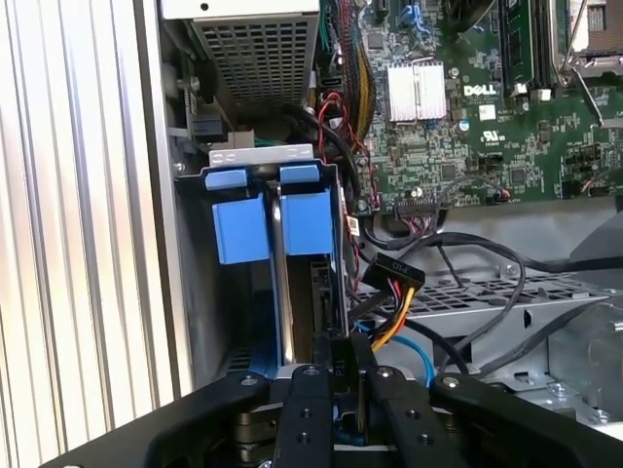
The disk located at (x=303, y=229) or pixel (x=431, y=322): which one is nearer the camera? The disk located at (x=303, y=229).
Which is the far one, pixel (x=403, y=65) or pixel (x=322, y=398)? Pixel (x=403, y=65).
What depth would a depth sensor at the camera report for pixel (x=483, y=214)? 12.8 in.
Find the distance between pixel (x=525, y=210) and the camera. 12.9 in.
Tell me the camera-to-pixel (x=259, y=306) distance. 12.2 in.
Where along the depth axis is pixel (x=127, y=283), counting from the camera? 12.6 in.
